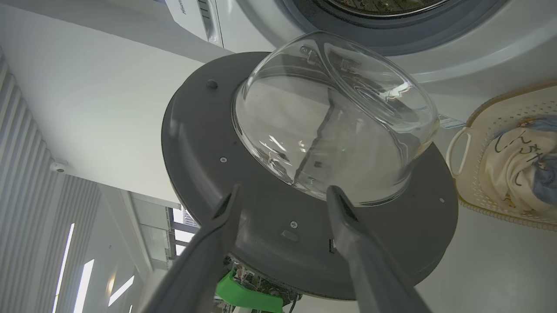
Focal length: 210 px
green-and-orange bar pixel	Not in this picture.
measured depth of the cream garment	37 cm.
